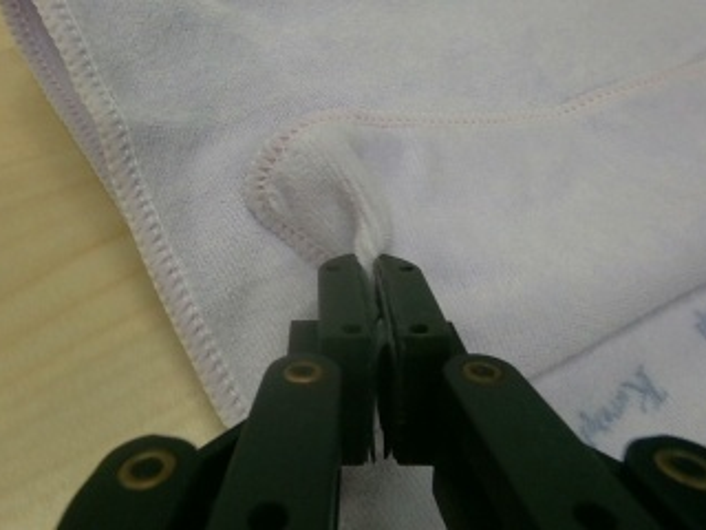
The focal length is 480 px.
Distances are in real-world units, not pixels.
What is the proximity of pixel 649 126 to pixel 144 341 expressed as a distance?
0.613 ft

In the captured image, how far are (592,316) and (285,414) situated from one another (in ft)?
0.318

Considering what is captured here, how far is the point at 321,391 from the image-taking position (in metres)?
0.065

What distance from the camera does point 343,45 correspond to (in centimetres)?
15.9

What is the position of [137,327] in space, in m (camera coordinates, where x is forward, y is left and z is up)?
(0.105, 0.049, -0.014)

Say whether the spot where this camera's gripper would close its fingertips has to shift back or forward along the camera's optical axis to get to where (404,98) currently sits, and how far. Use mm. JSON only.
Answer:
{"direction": "forward", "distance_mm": 44}

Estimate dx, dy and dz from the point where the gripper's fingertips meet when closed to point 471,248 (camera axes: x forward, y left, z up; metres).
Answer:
(0.016, -0.030, 0.012)

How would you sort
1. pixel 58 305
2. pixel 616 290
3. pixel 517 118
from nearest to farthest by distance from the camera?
pixel 58 305
pixel 616 290
pixel 517 118

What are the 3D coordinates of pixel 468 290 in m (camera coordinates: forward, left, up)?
(0.121, -0.028, -0.006)

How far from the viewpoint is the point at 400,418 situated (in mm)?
77

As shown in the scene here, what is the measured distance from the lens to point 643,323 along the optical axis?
14.3cm

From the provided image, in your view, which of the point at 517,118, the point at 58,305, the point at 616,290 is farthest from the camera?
the point at 517,118

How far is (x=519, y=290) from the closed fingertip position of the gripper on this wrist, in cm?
4.2

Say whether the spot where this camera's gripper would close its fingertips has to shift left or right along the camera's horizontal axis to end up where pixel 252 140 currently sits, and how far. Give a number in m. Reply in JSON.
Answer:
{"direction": "left", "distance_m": 0.028}

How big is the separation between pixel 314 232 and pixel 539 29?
14.2 centimetres

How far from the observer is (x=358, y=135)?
0.442 ft

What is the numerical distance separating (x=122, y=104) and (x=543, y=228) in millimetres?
118

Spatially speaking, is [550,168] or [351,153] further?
[550,168]

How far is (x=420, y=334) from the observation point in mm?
76

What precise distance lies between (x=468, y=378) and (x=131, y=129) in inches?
3.52

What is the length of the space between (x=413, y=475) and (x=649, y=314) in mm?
97

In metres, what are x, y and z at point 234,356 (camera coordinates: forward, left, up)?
(0.093, 0.023, -0.018)

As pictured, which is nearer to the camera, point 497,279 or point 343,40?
point 497,279

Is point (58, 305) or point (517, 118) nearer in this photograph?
point (58, 305)

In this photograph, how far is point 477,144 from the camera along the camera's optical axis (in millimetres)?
159

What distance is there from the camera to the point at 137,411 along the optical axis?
9.9 centimetres

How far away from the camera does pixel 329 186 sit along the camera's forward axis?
11.4cm
